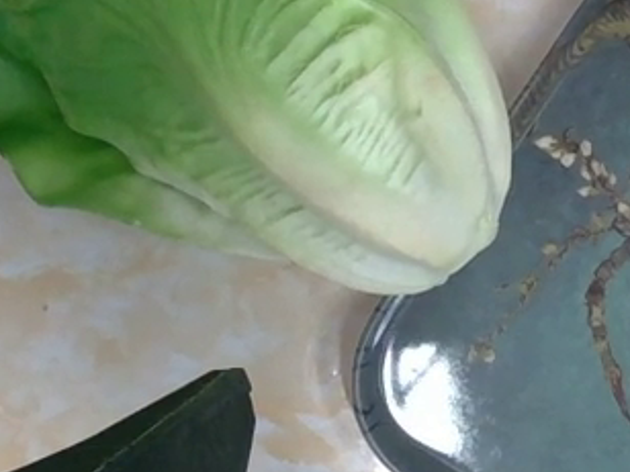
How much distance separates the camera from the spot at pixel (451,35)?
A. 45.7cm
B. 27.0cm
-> B. 27.0cm
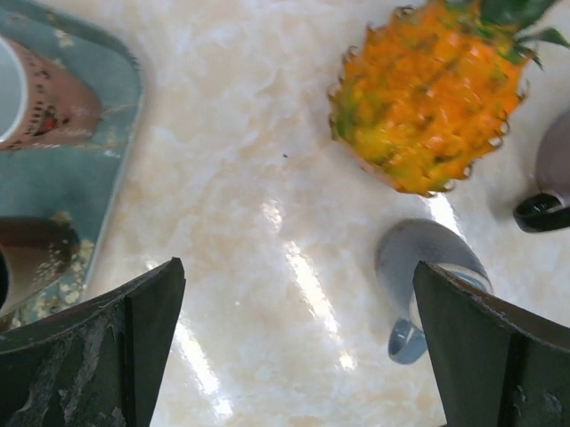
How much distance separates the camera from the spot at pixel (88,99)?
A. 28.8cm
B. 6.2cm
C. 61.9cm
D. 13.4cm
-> A. 28.8cm
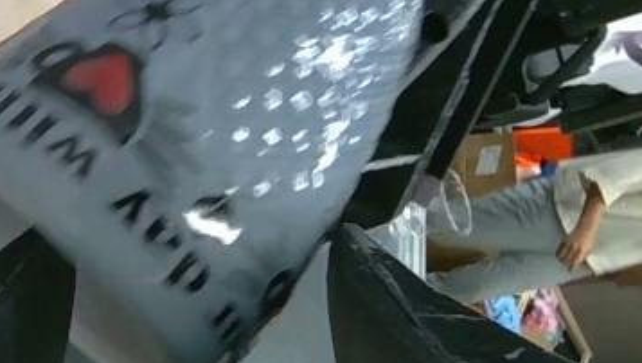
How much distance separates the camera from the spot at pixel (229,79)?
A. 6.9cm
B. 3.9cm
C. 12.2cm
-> C. 12.2cm
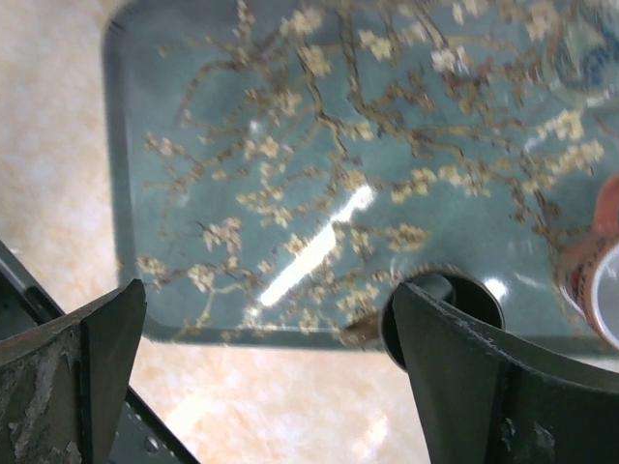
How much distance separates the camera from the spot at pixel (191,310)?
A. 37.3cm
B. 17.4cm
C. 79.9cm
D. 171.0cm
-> A. 37.3cm
